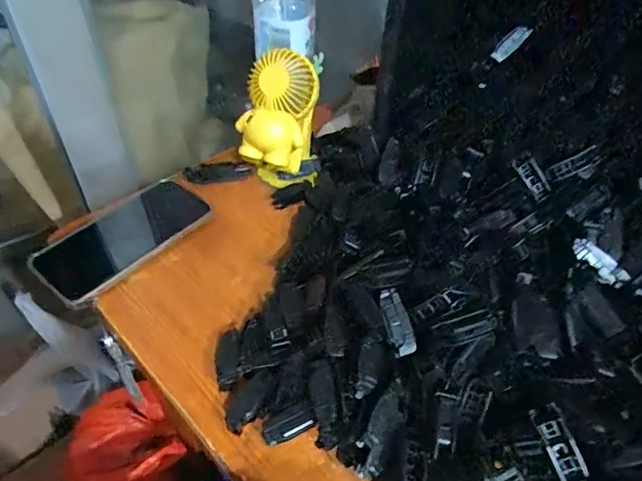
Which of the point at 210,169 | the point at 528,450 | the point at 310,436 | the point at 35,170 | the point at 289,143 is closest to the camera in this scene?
the point at 528,450

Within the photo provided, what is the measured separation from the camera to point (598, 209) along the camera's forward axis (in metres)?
0.437

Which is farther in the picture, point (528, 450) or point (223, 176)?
point (223, 176)

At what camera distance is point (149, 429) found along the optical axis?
818mm

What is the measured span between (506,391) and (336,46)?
1.064 m

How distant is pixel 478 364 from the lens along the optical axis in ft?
1.081

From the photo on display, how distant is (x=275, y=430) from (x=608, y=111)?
439 millimetres

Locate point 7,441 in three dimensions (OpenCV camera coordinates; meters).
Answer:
(-0.615, 0.395, 0.917)

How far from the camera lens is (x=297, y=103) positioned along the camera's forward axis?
474mm

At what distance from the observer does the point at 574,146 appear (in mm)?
484

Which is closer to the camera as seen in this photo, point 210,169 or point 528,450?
point 528,450

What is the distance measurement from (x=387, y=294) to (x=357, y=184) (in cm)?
16.3

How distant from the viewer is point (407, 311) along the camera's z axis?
0.354 m

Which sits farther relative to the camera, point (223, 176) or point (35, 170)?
point (35, 170)

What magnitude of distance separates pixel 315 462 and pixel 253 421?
5.3 centimetres

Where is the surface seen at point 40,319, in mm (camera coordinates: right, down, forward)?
(-532, 150, 896)

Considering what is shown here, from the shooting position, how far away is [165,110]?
2.785ft

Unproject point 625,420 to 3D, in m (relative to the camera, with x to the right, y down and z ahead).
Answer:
(0.186, 0.110, 0.298)

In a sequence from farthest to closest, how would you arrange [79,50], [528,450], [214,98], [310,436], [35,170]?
[214,98] → [79,50] → [35,170] → [310,436] → [528,450]

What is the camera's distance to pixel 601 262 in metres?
0.386

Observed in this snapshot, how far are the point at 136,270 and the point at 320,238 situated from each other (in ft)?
0.576

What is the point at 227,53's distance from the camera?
0.831m

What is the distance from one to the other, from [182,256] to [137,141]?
1.764ft
